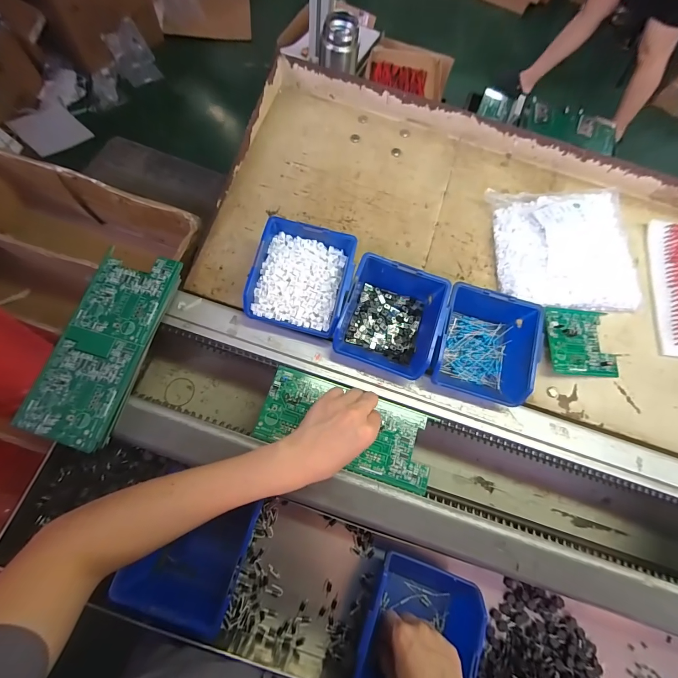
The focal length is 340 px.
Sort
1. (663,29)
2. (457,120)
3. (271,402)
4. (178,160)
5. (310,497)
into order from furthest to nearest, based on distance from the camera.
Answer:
(663,29)
(178,160)
(457,120)
(271,402)
(310,497)

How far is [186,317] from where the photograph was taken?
43.6 cm

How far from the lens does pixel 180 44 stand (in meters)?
1.42

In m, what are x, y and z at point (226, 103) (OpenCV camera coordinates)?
(-0.504, -1.046, 1.537)

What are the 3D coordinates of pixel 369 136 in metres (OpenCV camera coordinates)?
(0.047, -0.323, 0.556)

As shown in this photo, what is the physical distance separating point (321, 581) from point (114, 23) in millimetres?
1804

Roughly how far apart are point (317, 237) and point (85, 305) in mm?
285

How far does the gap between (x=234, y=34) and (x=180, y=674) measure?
2029 mm

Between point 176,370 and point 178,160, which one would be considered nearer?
point 176,370

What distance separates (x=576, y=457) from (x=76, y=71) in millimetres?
1825

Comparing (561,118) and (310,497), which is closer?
(310,497)

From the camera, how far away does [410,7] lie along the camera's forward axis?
6.472 ft

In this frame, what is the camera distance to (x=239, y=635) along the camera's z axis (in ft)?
1.24

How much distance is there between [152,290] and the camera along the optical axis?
1.321 feet

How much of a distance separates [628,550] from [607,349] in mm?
299

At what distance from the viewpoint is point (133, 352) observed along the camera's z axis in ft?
1.25

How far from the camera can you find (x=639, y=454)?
1.430 feet

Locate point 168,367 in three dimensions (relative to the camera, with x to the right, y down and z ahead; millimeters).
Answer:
(-262, 45, 518)

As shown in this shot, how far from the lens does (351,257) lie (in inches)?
16.90

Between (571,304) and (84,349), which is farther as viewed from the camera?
(571,304)

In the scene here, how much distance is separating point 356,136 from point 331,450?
486 mm

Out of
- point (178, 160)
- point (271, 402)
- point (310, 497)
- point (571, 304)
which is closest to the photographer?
point (310, 497)

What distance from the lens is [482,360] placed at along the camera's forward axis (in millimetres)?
462
